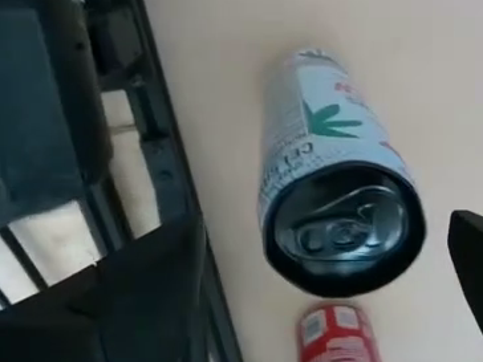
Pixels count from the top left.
| tool-frame up/down offset to the red can | down by 191 mm |
| lateral correction for the red can | right |
| the red can forward separation from the fingertips along the tool axis | 157 mm |
